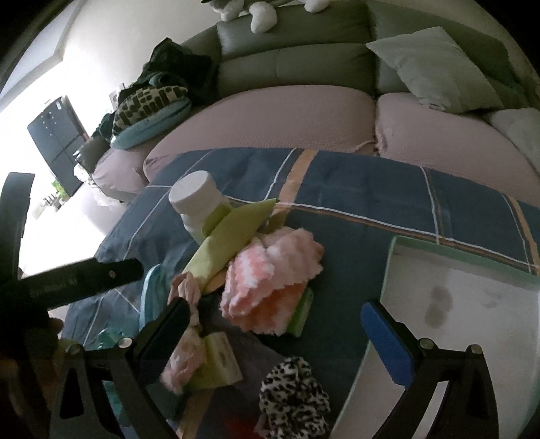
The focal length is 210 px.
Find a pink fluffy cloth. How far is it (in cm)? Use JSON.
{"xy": [269, 275], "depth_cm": 14.0}
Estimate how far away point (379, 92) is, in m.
0.606
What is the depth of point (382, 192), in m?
0.246
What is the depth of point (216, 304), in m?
0.190
